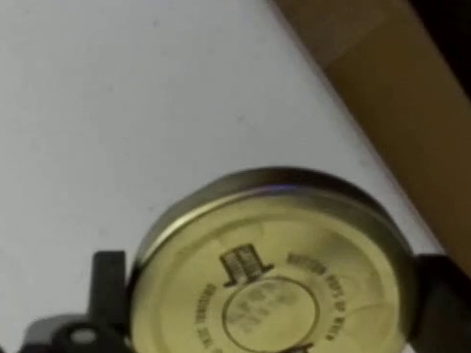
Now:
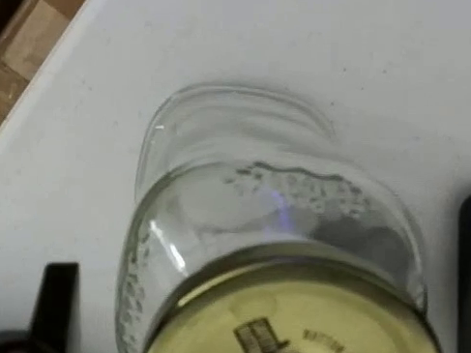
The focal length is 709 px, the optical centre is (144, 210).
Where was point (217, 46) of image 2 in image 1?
out of view
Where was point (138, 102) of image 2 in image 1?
out of view
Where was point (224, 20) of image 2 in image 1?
out of view
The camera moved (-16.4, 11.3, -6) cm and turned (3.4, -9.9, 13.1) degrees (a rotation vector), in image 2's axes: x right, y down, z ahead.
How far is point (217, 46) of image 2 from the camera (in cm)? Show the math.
In image 1: out of view, so can't triangulate
Depth by eye ≈ 30.3 cm
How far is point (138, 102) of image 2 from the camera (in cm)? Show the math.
In image 1: out of view, so can't triangulate
Depth by eye ≈ 31.2 cm
